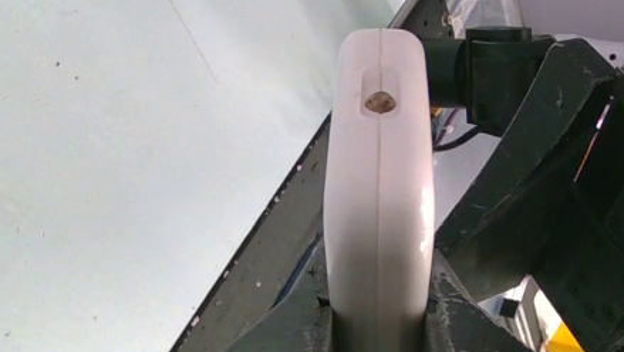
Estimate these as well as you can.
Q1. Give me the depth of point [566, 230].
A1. 7.9 inches

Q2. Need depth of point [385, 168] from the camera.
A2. 3.6 inches

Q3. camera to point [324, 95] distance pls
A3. 19.1 inches

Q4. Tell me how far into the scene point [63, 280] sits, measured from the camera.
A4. 12.8 inches

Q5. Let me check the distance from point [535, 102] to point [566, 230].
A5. 1.9 inches

